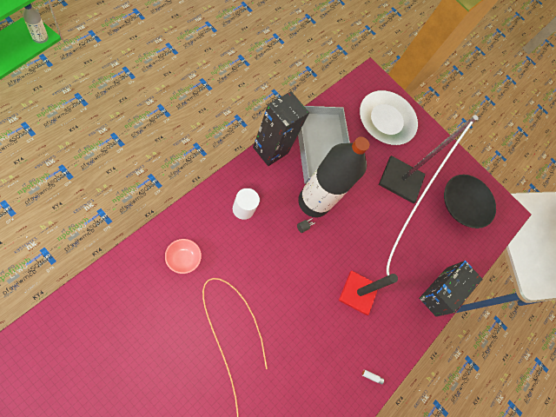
Please tell me the depth of the box at (280,128) as seen from the camera. A rough figure will do. Don't use digits.
Ninety-six centimetres.
Could you check which is nearer to the camera, the bowl at (469,201) or the bottle at (334,177)?
The bottle.
Quick one: the spot at (406,118) or the spot at (182,257), which is farther out from the camera?
The spot at (406,118).
ok so the spot at (417,196) and the spot at (311,0), which one is further away from the camera in this shot
The spot at (311,0).
